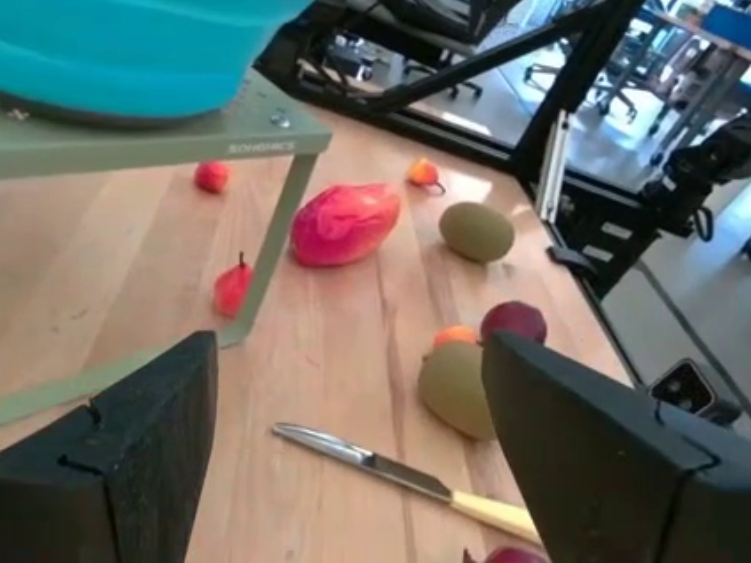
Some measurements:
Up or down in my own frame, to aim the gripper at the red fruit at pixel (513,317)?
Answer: down
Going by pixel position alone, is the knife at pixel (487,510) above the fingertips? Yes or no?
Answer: no
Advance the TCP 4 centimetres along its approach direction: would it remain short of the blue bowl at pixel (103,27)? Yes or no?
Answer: yes
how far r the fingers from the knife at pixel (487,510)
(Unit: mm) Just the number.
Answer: 258
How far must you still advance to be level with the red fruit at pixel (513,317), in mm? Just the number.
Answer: 288
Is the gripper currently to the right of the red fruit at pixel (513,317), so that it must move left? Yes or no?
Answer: no
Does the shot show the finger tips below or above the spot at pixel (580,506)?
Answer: above
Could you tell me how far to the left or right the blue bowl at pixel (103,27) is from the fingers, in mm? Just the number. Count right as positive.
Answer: -68
